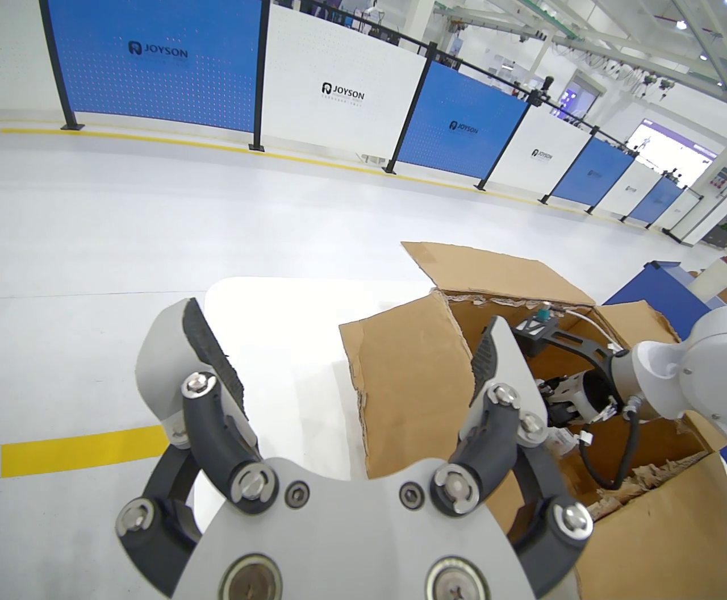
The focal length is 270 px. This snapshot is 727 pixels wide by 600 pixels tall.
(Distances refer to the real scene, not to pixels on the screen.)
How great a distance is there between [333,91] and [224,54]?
35.97 inches

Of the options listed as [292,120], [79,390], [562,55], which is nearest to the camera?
[79,390]

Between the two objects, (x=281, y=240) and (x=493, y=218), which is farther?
(x=493, y=218)

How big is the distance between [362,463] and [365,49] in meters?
3.072

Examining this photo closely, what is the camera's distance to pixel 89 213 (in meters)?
1.345

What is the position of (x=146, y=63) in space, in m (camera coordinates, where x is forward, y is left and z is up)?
(1.815, 1.519, 1.788)

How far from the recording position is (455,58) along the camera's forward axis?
2.493m

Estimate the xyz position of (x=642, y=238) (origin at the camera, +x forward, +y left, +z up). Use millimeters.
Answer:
(4794, -5513, 1301)

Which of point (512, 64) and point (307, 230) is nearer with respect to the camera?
point (307, 230)

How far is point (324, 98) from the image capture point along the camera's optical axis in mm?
2392

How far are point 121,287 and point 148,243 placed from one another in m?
0.317

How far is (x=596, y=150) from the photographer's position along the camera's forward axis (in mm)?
3915

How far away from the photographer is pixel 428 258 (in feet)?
1.162

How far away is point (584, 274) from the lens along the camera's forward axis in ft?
9.116

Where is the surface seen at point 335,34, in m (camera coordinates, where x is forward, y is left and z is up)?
(2.089, 0.141, 2.221)

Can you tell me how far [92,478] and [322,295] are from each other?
0.869 metres

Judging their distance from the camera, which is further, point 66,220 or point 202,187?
point 202,187

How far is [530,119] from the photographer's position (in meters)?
3.272

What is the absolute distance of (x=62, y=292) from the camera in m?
1.021

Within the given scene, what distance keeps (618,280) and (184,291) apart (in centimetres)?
423.5

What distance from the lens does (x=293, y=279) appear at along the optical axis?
0.481m

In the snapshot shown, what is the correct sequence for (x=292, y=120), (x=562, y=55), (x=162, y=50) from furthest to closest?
(x=562, y=55), (x=292, y=120), (x=162, y=50)

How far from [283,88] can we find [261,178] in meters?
0.861
